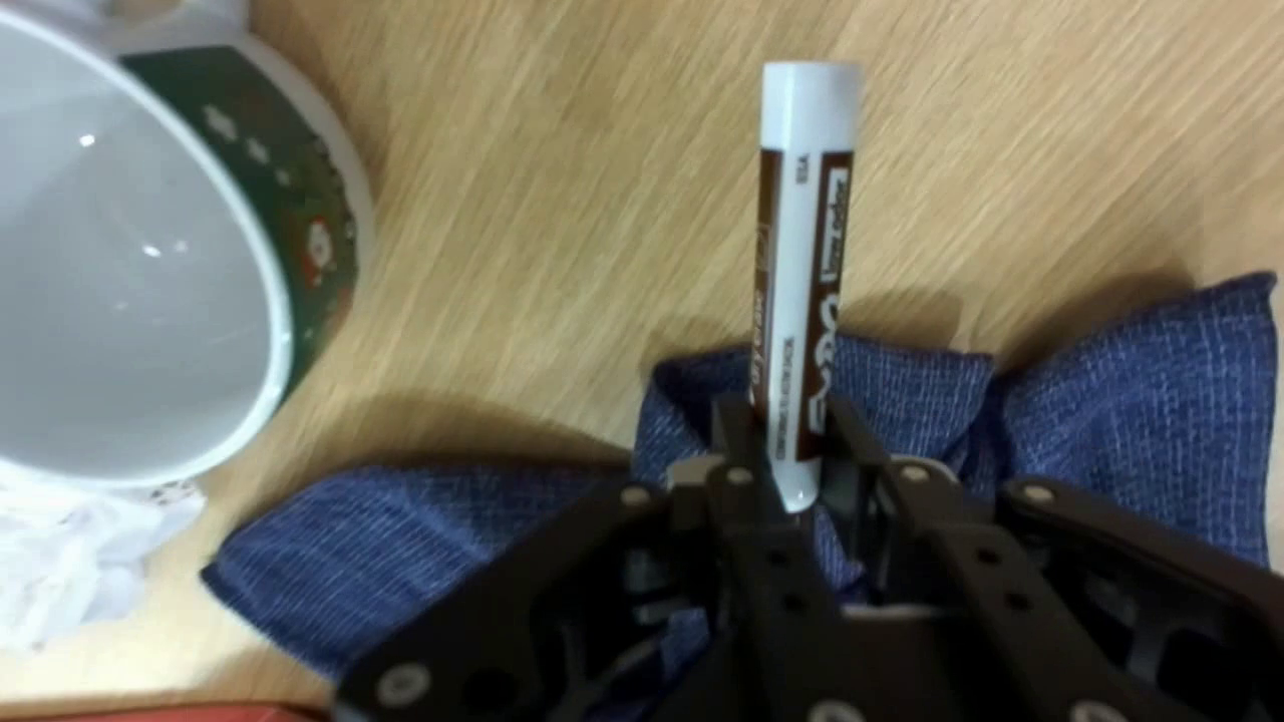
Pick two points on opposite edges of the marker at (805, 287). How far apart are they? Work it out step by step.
Actual span ≈ 1.6 cm
Edges: (754, 285), (839, 289)
Apparent span = √((839 − 754)² + (289 − 285)²) = 85 px
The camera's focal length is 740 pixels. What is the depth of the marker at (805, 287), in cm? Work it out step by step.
Depth = focal length × actual span ÷ apparent span = 740 × 1.6 ÷ 85 = 13.9 cm
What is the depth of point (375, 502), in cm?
30.5
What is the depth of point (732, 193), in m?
0.241
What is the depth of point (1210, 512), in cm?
24.3
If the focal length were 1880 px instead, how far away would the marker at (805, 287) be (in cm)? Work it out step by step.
Depth = focal length × actual span ÷ apparent span = 1880 × 1.6 ÷ 85 = 35.4 cm
